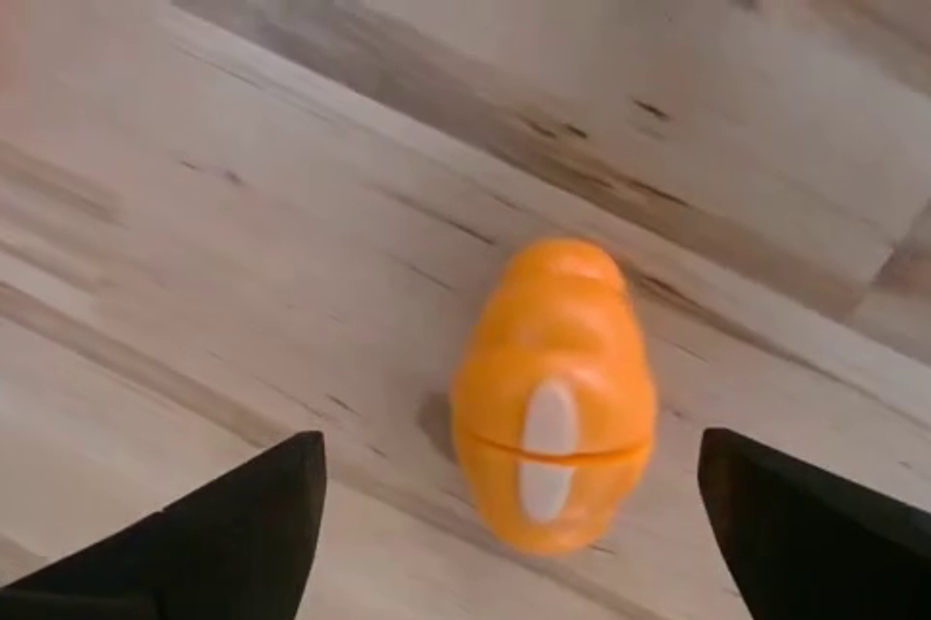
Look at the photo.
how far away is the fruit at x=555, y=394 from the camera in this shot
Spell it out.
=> Twelve centimetres
